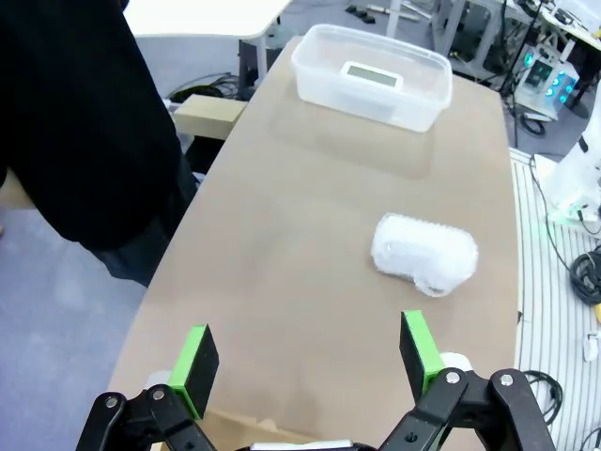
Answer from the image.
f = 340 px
distance camera point (580,108)
Use cm.
Answer:
229.0 centimeters.
dist point (424,206) to point (555,38) (cm)?
Answer:
236.5 centimeters.
Determine whether point (113,140) is located at a distance greater than 37 centimeters from the camera. Return a boolean.
Answer:
True
i need the depth for point (336,340)
Use cm.
Answer:
47.1 centimeters.
